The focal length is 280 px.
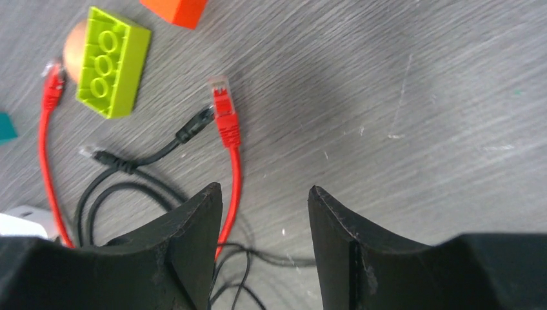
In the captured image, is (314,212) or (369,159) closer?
(314,212)

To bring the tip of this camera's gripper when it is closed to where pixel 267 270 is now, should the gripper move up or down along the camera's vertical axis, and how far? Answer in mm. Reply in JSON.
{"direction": "down", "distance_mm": 63}

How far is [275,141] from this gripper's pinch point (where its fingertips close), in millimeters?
40

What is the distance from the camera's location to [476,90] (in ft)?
0.442

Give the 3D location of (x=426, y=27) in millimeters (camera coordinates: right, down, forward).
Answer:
(76, -64, 135)

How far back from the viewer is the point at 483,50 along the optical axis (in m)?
0.130

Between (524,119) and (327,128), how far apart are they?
93 millimetres

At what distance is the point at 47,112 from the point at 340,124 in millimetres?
238

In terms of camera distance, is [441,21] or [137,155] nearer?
[441,21]

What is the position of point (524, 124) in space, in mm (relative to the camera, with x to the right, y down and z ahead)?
(122, -16, 132)

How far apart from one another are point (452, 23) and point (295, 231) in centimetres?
14.5

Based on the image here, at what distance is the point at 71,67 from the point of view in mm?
196

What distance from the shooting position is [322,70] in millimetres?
156

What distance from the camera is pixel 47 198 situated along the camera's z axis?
26.9cm

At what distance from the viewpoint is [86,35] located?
0.585 ft

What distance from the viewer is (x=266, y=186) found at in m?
0.186

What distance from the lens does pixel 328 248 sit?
0.328ft

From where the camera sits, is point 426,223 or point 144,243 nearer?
point 144,243

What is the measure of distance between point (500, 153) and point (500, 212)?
0.032 m

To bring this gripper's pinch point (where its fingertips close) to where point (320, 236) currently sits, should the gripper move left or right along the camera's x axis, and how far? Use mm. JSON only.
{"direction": "right", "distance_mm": 24}

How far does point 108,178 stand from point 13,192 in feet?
0.454

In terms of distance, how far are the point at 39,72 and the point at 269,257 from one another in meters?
0.242

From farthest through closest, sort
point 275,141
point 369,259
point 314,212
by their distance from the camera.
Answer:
point 275,141 → point 314,212 → point 369,259

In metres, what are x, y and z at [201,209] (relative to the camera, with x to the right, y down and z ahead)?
(-0.026, 0.019, 0.105)

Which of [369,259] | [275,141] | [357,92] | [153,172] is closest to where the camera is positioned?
[369,259]

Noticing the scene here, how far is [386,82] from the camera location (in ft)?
0.483

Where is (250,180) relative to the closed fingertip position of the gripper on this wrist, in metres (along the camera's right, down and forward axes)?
(-0.010, -0.003, 0.040)
